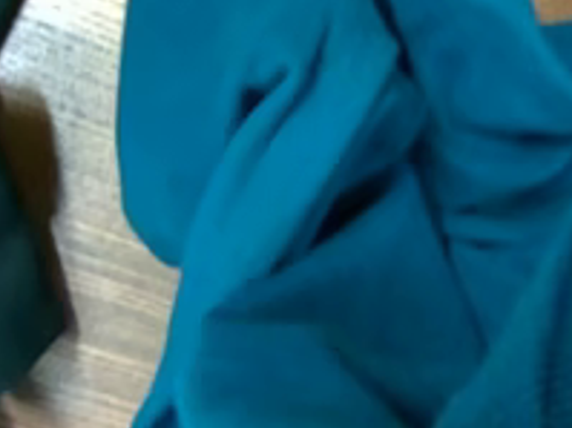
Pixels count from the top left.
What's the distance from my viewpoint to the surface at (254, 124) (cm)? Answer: 27.6 centimeters
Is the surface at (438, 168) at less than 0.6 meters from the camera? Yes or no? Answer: yes
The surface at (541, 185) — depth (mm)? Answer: 299 millimeters
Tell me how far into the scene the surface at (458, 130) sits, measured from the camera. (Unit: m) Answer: 0.301 meters
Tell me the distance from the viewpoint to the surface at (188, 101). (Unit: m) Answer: 0.296 meters
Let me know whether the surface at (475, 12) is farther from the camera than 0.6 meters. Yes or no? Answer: no
